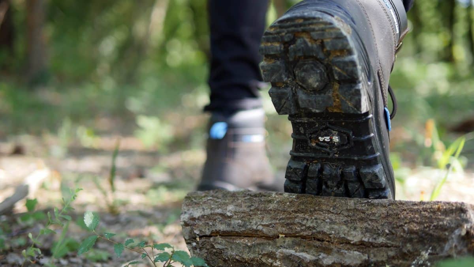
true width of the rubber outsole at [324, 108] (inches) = 4.8
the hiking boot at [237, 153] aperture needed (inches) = 4.1
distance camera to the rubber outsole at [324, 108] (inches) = 33.9
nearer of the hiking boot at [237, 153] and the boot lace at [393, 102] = boot lace
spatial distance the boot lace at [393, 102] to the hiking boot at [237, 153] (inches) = 12.7
